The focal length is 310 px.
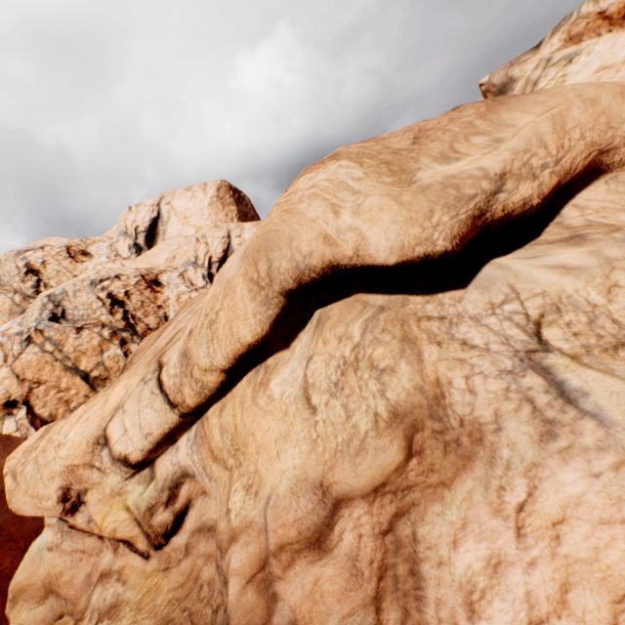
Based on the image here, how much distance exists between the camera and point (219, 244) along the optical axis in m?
44.6

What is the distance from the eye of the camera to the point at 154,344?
1045 centimetres

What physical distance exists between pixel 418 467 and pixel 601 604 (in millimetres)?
2478

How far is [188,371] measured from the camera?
7.60 metres

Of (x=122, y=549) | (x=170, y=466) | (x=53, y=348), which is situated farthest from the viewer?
(x=53, y=348)

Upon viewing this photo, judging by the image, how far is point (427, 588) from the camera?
482 cm

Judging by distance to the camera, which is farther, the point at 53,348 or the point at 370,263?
the point at 53,348

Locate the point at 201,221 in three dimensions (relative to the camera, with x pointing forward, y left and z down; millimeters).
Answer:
(69188, 24540, -20216)

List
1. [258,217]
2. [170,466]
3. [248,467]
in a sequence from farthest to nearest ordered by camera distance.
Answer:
[258,217] > [170,466] > [248,467]

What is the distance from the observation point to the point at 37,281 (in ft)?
218

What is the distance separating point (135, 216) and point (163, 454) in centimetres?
7983

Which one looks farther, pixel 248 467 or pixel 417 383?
pixel 248 467

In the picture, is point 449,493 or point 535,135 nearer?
point 449,493

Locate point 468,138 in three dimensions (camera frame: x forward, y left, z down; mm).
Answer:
(6863, -3421, -3828)

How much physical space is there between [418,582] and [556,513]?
2.50 m

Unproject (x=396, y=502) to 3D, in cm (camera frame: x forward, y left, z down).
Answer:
(555, -150, 337)

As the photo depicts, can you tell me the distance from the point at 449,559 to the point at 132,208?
288ft

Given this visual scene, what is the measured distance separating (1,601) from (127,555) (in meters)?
9.33

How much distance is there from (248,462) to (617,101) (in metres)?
10.6

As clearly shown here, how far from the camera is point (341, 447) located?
6289mm

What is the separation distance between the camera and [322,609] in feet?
18.5

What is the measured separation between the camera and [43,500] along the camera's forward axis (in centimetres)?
877

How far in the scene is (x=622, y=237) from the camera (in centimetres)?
564
